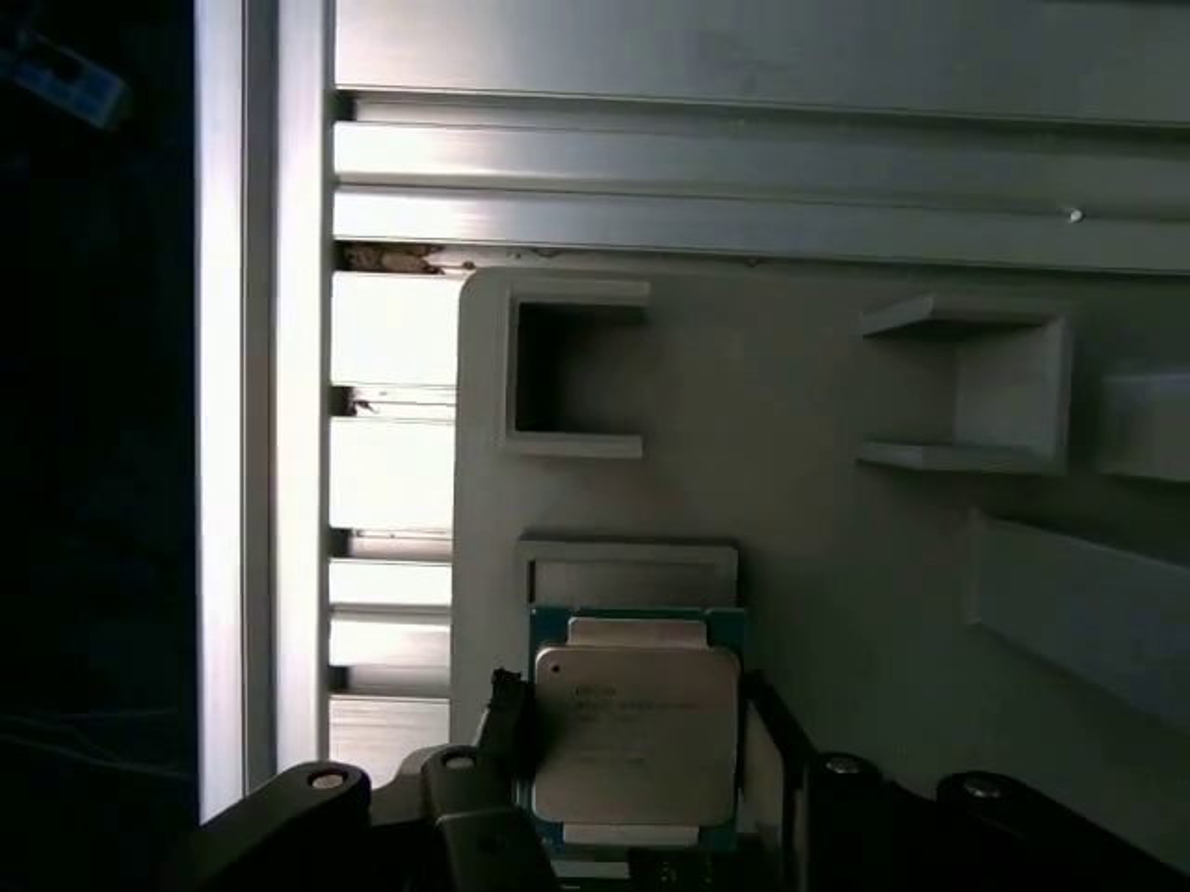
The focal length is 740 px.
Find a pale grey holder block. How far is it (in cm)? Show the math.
Pixel: (1006, 342)
Opposite edges: (960, 471), (968, 297)
Span in the image = √((968 - 960)² + (471 - 297)²) = 174 px
Physical span ≈ 3.8 cm
Depth = focal length · physical span / span in the image = 740 · 3.8 / 174 = 16.2 cm
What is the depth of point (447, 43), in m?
0.197
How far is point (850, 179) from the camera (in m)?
0.201
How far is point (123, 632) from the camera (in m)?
1.051
